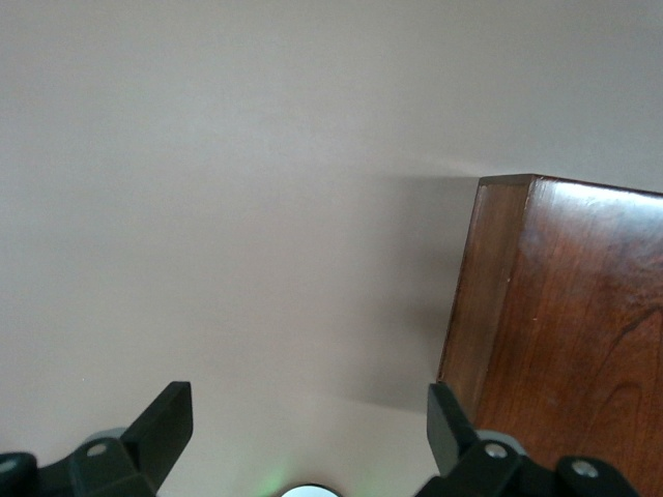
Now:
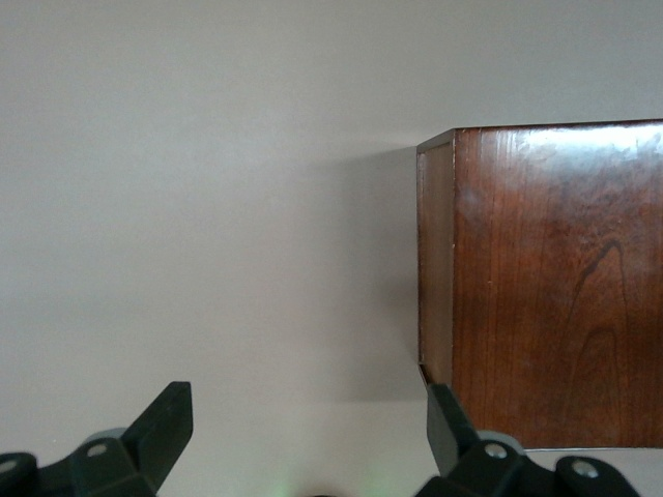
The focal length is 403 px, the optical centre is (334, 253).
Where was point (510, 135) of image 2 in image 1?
[583, 190]
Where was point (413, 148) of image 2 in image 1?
[476, 179]
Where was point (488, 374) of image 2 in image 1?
[514, 403]
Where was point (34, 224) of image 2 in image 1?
[108, 177]
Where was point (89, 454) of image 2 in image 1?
on the gripper
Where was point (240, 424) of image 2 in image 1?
[257, 401]
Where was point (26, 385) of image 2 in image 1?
[68, 323]
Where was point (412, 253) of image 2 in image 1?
[453, 275]
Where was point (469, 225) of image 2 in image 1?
[528, 264]
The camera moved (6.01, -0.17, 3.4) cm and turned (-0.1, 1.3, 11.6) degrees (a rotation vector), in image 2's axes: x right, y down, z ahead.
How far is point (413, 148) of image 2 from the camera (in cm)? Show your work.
Same point in image 1: (476, 179)
Lens distortion: small
Corrected for the turn = (476, 179) rotated by (0.1, -1.3, -11.6) degrees = (448, 153)
Parallax in x = 448 - 413 = 35 px
Pixels from centre = 448 - 334 = 114 px
Depth = (focal length · move right - pixels from centre · move ahead) / parallax = (403 · 6.01 - 114 · 3.4) / 35 = (2422.03 - 387.6) / 35 = 2034.43 / 35 = 58.1 cm
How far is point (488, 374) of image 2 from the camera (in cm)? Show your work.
Same point in image 1: (514, 403)
Lens distortion: small
Corrected for the turn = (514, 403) rotated by (0.1, -1.3, -11.6) degrees = (529, 363)
Parallax in x = 529 - 488 = 41 px
Pixels from centre = 529 - 334 = 195 px
Depth = (focal length · move right - pixels from centre · move ahead) / parallax = (403 · 6.01 - 195 · 3.4) / 41 = (2422.03 - 663) / 41 = 1759.03 / 41 = 42.9 cm
